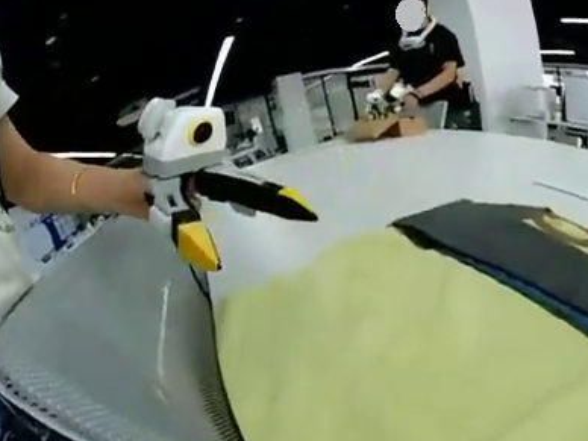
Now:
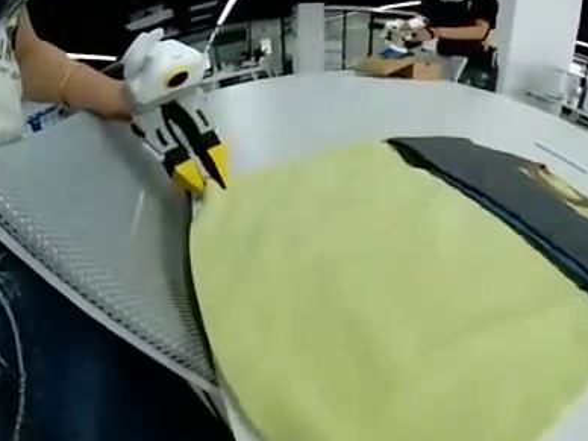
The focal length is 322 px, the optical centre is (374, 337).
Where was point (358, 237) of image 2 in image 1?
[383, 349]
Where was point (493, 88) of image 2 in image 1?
[478, 125]
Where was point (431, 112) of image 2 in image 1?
[427, 174]
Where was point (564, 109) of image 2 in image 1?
[549, 126]
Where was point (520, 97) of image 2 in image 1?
[505, 127]
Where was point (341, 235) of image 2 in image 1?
[367, 349]
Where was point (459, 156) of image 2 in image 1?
[464, 225]
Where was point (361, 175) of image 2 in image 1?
[374, 271]
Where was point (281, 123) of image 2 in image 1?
hidden
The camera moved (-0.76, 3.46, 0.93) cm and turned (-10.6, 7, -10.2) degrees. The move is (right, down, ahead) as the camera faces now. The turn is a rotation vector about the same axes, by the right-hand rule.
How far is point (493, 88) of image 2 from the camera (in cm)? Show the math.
Match in image 1: (478, 125)
Lens distortion: too large to triangulate
Depth by eye ≈ 202.9 cm
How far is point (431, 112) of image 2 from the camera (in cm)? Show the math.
Match in image 1: (427, 174)
Lens distortion: too large to triangulate
Depth by eye ≈ 52.3 cm
